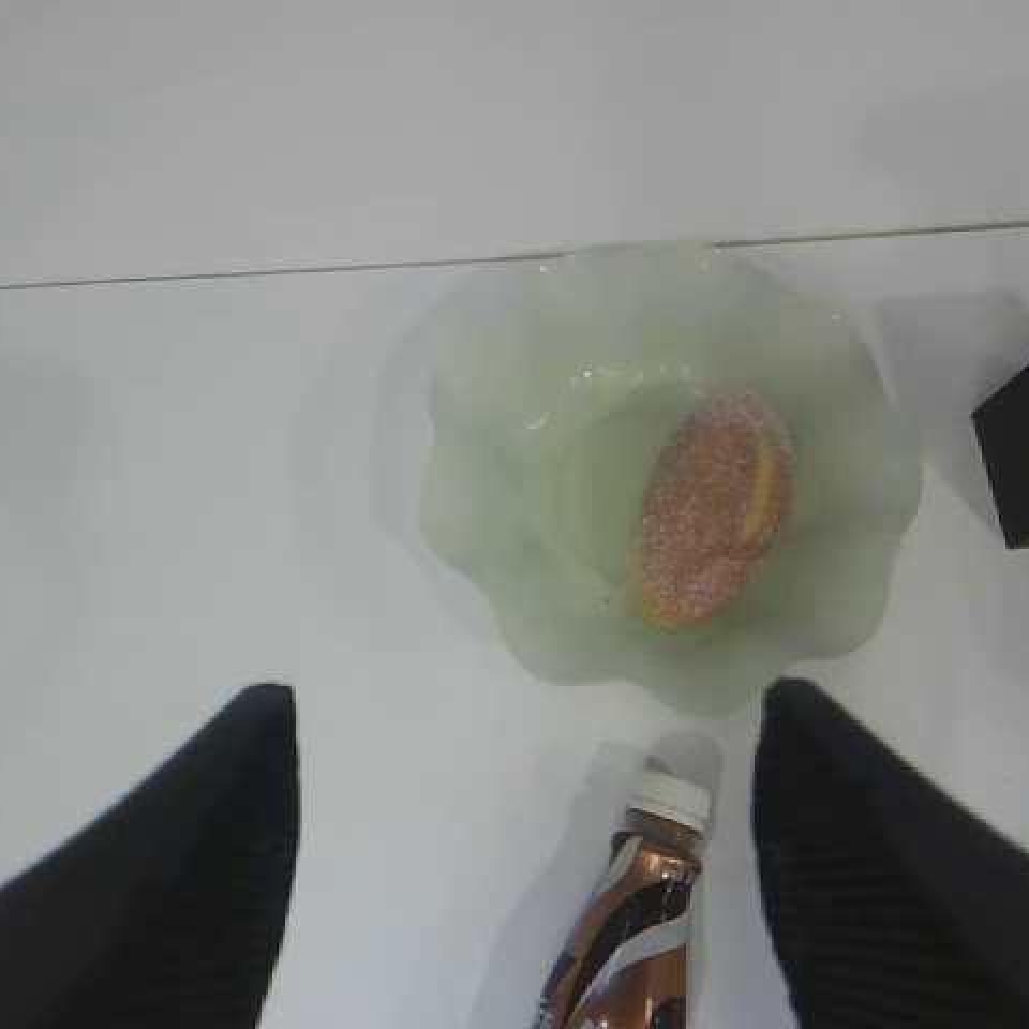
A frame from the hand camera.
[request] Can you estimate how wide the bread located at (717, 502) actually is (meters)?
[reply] 0.058m
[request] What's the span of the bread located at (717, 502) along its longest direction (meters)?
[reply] 0.113m
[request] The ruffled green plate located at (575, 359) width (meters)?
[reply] 0.213m
